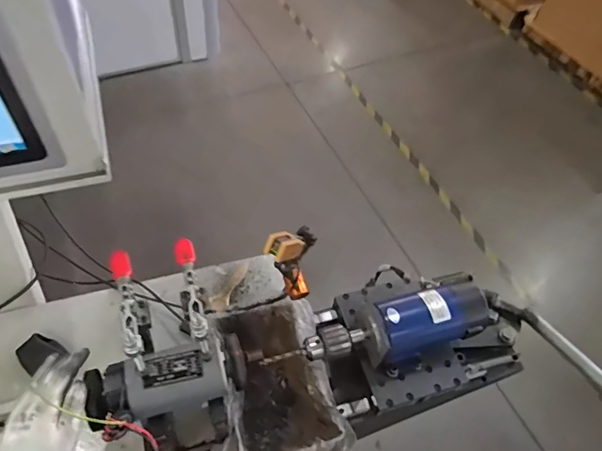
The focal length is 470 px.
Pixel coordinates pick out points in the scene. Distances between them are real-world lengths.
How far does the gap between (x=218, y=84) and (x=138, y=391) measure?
7.055ft

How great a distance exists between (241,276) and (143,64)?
1804 millimetres

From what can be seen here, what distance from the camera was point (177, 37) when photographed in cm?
229.9

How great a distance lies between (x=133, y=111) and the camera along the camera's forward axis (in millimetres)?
2473

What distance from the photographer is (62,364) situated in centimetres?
59.6

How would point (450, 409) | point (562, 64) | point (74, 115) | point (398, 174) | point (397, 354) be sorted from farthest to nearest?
point (562, 64), point (398, 174), point (450, 409), point (397, 354), point (74, 115)

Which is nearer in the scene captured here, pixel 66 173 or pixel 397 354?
pixel 66 173

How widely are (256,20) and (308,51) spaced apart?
39.1cm

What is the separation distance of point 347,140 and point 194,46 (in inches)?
36.11

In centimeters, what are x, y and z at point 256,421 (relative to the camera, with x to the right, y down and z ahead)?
(-7.1, 31.5, 75.1)

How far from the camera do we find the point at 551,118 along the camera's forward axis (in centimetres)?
257.5

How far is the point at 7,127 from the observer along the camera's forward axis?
1.787 ft

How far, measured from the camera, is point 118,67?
2342 millimetres

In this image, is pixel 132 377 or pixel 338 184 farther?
pixel 338 184

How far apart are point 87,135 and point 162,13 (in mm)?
1914

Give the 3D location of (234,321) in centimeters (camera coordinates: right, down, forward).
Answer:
(-11.3, 16.4, 79.5)

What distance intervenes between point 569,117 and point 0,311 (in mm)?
2663

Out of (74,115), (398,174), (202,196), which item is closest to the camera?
(74,115)

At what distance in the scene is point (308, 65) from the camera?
2.47 m

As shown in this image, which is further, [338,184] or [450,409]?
[338,184]

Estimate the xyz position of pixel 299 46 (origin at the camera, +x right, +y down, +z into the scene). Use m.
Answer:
(-0.010, -0.964, 2.498)

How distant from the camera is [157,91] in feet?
8.03

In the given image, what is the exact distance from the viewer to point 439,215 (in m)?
2.05
